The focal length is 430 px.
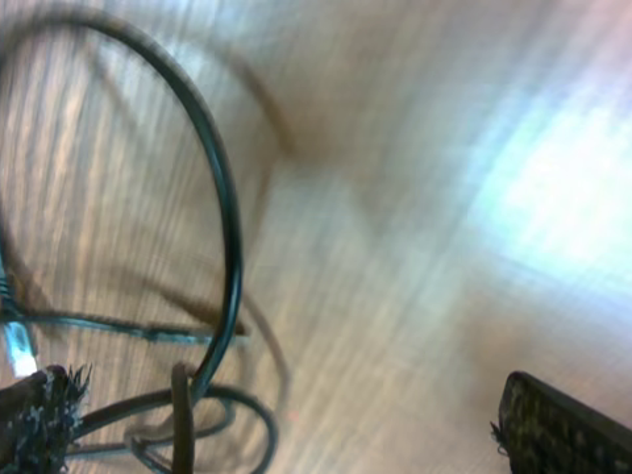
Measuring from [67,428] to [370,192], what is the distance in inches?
4.41

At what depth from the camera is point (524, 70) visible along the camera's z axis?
133mm

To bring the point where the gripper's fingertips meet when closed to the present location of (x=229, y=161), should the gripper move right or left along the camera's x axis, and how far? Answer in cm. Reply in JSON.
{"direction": "left", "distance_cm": 2.5}

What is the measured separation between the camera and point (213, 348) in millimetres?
186

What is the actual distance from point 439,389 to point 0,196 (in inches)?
7.84

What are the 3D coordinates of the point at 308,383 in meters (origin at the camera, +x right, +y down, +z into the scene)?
(-0.003, 0.068, 0.197)

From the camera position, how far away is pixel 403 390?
197 mm

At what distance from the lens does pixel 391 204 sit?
15.5 centimetres

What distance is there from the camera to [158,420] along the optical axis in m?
0.212

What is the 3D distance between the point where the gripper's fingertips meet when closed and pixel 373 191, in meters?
0.081

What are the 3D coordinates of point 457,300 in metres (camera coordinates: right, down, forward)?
(0.056, 0.026, 0.174)

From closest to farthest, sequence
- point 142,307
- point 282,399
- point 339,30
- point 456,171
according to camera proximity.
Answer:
point 339,30
point 456,171
point 142,307
point 282,399

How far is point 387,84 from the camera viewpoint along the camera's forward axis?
0.445ft

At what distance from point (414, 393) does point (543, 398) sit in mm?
123

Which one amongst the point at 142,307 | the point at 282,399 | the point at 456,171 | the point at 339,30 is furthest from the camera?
the point at 282,399

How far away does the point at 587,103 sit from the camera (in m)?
0.137

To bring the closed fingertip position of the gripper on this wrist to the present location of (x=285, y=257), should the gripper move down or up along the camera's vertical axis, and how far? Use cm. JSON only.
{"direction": "up", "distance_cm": 2.7}

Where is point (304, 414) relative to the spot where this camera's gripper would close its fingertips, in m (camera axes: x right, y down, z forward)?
(-0.001, 0.051, 0.112)

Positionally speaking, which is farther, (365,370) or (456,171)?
(365,370)

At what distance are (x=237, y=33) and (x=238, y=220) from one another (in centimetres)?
6.4

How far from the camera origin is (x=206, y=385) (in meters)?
0.197

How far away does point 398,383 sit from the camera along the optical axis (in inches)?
7.70

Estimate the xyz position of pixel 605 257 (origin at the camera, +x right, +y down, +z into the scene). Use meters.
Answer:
(0.107, 0.008, 0.163)

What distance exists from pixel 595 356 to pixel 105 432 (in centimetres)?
23.6

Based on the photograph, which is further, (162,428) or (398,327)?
(162,428)

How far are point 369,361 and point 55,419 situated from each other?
133 millimetres

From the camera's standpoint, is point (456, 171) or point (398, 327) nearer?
point (456, 171)
